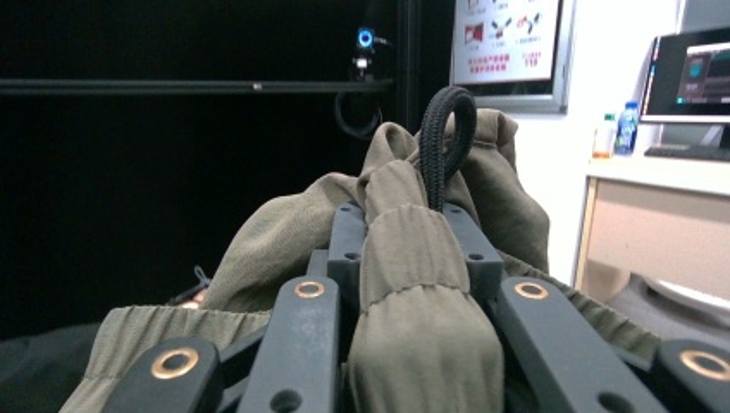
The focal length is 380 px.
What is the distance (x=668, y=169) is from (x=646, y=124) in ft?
1.498

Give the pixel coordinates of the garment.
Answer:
[414, 284]

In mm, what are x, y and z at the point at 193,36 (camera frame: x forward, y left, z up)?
(1206, 553, 549)

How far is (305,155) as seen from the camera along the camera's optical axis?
161.2 centimetres

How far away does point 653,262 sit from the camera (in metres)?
1.368

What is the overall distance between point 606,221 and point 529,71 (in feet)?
2.252

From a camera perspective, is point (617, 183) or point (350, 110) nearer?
point (617, 183)

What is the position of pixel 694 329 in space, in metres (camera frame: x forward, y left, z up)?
(1.574, -1.399, -0.523)

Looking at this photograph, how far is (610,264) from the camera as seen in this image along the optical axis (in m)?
1.489

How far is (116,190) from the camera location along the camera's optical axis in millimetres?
1199

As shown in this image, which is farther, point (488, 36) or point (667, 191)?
point (488, 36)

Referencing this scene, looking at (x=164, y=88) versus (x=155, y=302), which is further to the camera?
(x=155, y=302)

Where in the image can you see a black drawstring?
[446, 143]

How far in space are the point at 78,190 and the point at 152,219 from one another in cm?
23.0

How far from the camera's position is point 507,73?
5.385ft

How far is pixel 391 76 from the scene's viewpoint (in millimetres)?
1704

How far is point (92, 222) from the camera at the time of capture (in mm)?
1182

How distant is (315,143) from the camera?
5.346 ft

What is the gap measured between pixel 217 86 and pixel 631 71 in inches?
64.89
